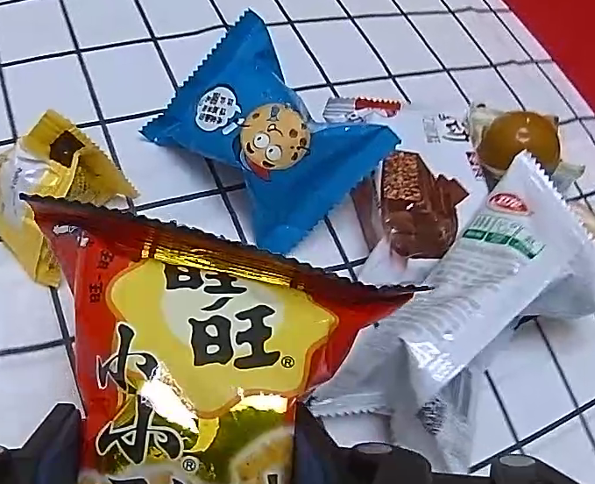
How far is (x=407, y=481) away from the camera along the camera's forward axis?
0.094 m

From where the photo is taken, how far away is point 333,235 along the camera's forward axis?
10.71 inches

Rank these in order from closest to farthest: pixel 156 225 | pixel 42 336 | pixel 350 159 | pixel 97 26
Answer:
pixel 156 225 → pixel 42 336 → pixel 350 159 → pixel 97 26

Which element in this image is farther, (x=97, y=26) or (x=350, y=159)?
(x=97, y=26)

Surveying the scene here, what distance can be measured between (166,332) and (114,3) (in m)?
0.235

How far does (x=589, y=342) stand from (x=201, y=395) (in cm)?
21.7

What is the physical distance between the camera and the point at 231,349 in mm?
140

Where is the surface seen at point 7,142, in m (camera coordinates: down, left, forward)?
(-0.043, 0.120, 0.254)

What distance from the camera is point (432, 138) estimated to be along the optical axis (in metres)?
0.280

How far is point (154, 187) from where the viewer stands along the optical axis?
0.262m

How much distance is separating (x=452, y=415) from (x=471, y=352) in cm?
2.2

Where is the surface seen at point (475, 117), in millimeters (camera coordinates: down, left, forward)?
(-58, -86, 302)

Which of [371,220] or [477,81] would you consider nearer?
[371,220]

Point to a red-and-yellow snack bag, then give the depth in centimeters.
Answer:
(201, 371), 13.7 centimeters

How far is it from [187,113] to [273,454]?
16.3cm

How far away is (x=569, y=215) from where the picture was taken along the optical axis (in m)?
0.257

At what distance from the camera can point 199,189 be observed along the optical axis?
0.267 meters

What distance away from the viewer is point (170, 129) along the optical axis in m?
0.263
